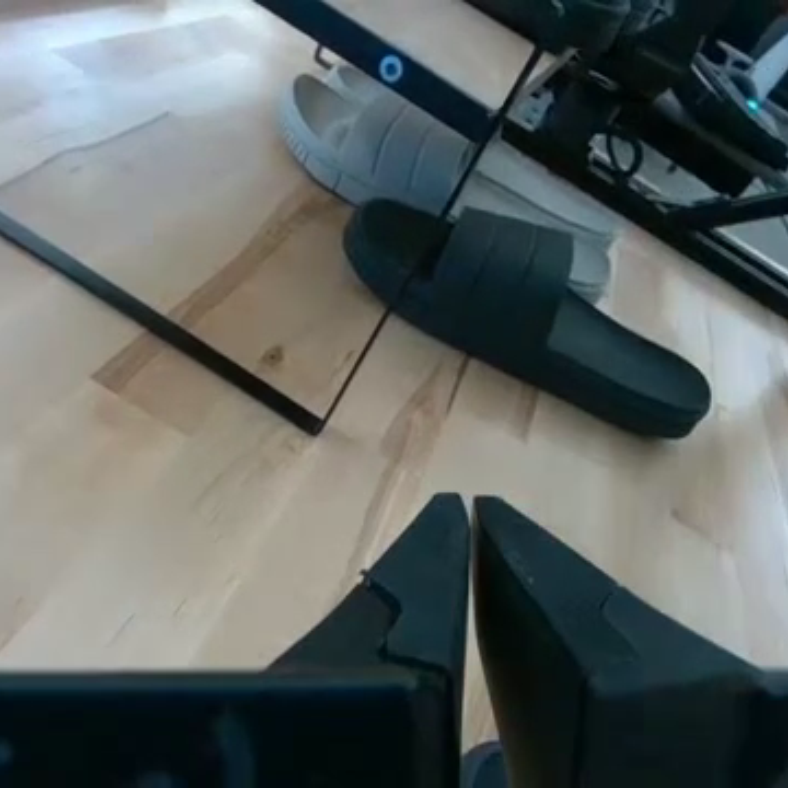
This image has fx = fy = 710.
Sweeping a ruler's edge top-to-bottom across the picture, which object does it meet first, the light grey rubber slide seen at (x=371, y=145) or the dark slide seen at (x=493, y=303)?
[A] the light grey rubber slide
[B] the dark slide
A
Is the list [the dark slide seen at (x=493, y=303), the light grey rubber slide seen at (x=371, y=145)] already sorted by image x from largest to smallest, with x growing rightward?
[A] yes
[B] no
A
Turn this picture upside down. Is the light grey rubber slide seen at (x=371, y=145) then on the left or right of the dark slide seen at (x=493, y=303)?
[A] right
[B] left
A
